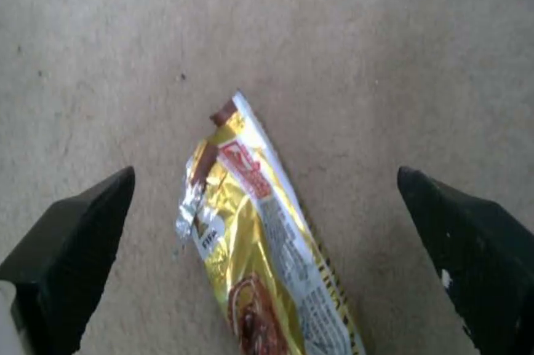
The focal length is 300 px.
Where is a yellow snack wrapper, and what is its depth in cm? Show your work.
Location: (263, 240)
Endpoints: (208, 276), (309, 227)
Apparent size = sqrt((309 - 208)^2 + (276 - 227)^2) = 112 px
Physical size: about 6.1 cm
Distance = focal length * physical size / apparent size = 300 * 6.1 / 112 = 16.3 cm
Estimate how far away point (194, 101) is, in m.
0.193
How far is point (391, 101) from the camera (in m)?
0.196
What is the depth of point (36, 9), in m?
0.206
